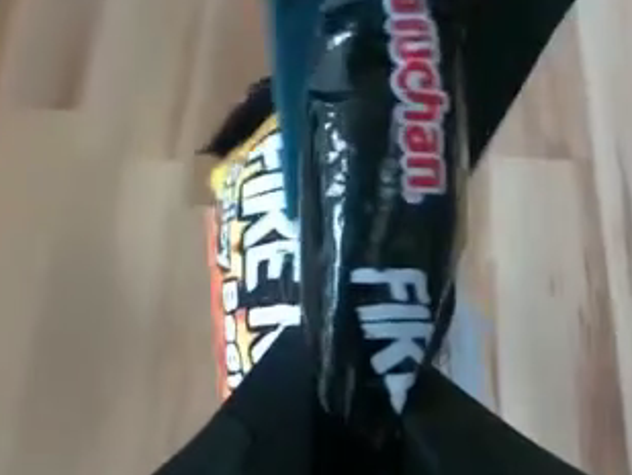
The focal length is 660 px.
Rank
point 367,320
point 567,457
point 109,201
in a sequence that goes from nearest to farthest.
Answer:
point 367,320, point 567,457, point 109,201

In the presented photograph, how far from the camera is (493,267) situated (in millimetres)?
262

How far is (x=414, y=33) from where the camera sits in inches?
3.31

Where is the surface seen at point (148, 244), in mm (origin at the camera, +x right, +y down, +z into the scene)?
(-68, 3, 265)

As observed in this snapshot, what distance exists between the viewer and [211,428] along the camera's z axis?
0.229ft

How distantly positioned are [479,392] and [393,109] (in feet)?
0.601

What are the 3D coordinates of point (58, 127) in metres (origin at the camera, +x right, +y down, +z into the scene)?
(-0.114, -0.048, 0.286)

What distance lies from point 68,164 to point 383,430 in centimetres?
23.9

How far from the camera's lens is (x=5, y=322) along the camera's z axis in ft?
0.829

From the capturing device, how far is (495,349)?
25.0 centimetres

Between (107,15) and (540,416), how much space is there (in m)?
0.256

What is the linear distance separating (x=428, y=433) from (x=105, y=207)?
22.7cm

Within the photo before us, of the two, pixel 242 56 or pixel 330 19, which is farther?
pixel 242 56

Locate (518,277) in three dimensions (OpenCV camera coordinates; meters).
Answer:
(0.078, 0.016, 0.260)

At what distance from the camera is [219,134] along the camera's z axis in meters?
0.284

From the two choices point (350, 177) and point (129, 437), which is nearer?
point (350, 177)

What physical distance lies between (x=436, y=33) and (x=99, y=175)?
22.1 cm

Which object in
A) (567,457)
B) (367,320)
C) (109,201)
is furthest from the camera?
(109,201)

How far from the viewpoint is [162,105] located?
290 mm

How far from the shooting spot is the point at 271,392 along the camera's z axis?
7.9 cm

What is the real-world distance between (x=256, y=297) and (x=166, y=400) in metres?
0.148

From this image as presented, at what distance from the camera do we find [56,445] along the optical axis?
235 mm

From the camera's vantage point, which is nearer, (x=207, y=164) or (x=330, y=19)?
(x=330, y=19)
